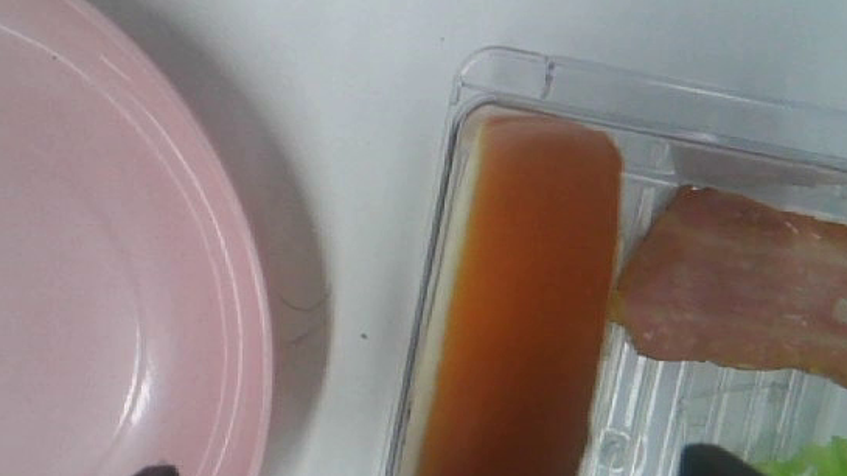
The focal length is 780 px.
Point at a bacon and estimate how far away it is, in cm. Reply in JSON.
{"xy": [735, 282], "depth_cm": 21.6}
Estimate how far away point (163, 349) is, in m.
0.216
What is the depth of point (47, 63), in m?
0.206
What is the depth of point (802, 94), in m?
0.218
